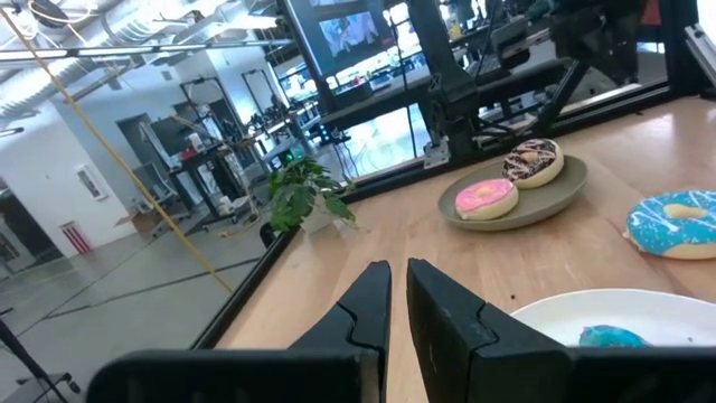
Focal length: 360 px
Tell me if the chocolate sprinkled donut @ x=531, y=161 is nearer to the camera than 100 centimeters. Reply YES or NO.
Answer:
YES
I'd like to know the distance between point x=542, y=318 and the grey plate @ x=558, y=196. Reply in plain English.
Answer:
Looks like 21.2 centimeters.
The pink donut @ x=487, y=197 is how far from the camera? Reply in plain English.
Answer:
Depth: 46.8 centimeters.
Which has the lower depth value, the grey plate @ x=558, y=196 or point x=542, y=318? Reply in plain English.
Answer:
Point x=542, y=318 is closest.
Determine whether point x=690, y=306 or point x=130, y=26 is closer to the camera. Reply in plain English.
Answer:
That's point x=690, y=306.
